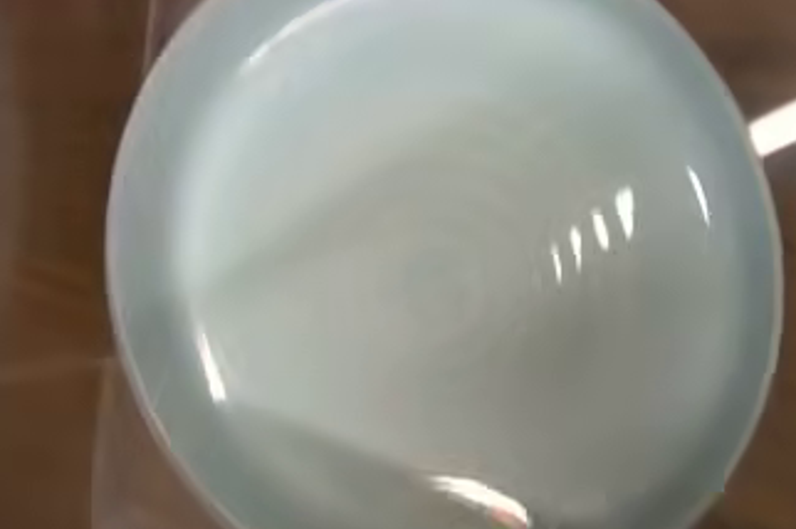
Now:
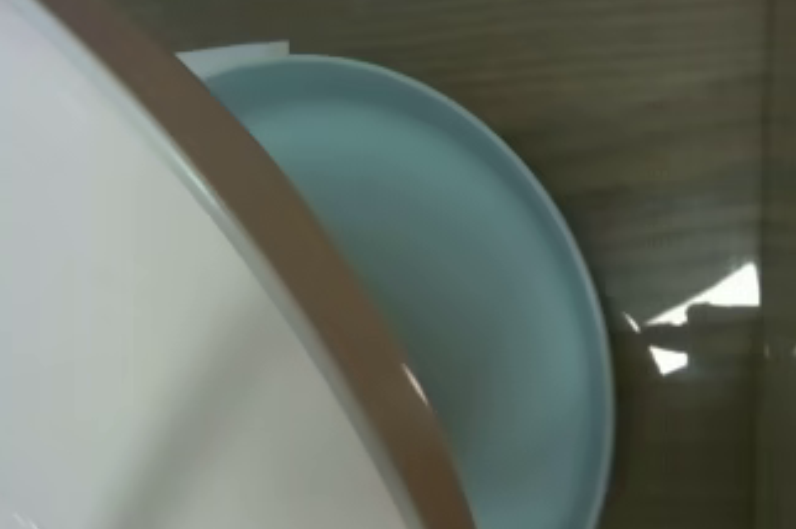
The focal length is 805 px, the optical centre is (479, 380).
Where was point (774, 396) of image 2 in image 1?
out of view
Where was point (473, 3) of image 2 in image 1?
out of view
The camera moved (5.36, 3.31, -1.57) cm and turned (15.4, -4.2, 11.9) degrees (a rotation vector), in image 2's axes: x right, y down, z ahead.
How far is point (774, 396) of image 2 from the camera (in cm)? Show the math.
Match in image 1: out of view, so can't triangulate
Estimated depth ≈ 21.7 cm
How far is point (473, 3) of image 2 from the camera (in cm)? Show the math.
Match in image 1: out of view, so can't triangulate
Estimated depth ≈ 23.7 cm
